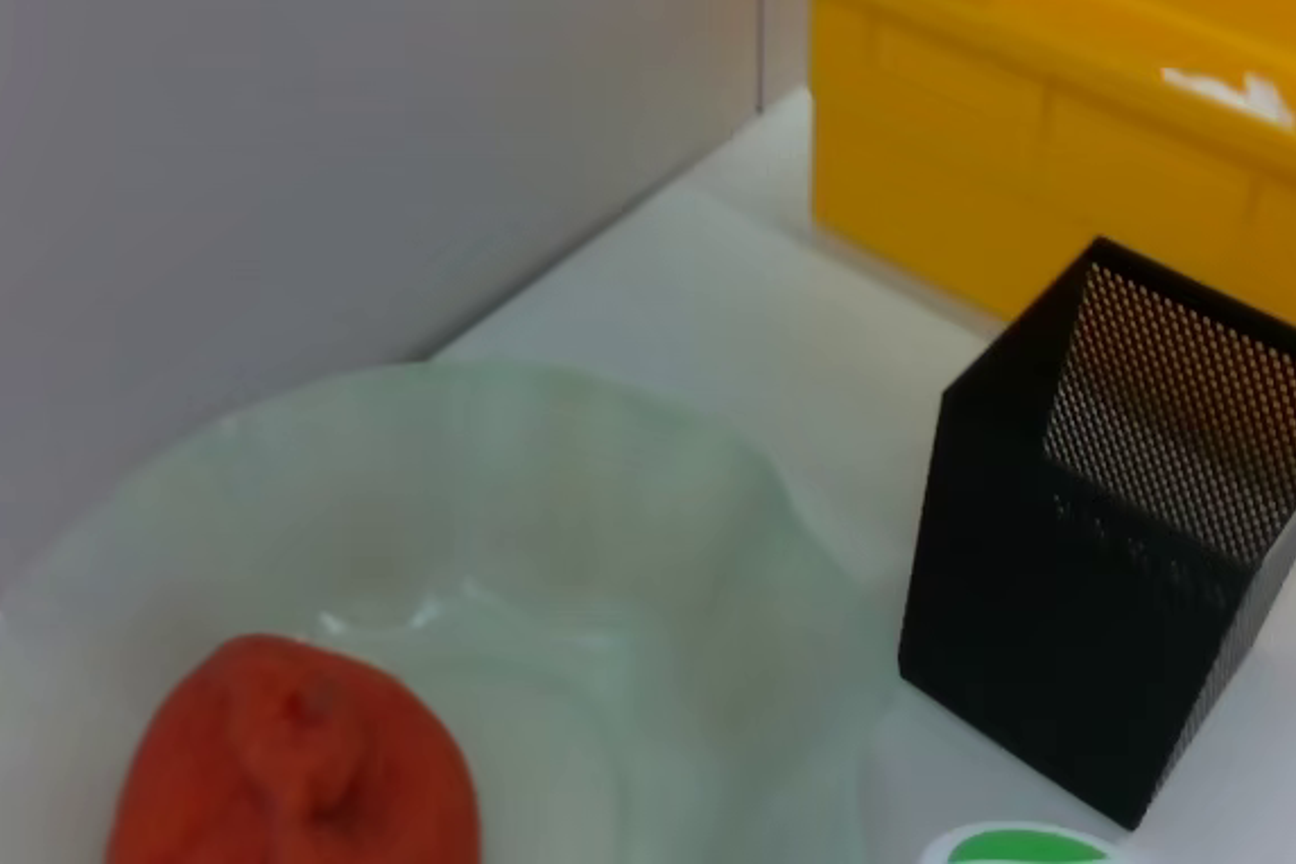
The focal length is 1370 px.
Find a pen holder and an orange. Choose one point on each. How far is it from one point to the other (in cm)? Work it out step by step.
Pen holder: at (1136, 548), depth ≈ 29.0 cm
Orange: at (290, 774), depth ≈ 28.6 cm
Difference across the image ≈ 18.1 cm
Depth difference = 29.0 - 28.6 = 0.4 cm
Distance = √(difference across the image² + depth difference²) = √(18.1² + 0.4²) = 18.1 cm
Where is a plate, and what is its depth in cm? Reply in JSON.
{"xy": [557, 523], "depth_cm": 39.0}
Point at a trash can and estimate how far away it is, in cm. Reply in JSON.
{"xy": [1102, 71], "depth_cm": 38.2}
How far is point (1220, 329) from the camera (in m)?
0.332
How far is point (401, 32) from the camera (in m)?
0.393
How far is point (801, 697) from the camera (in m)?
0.335
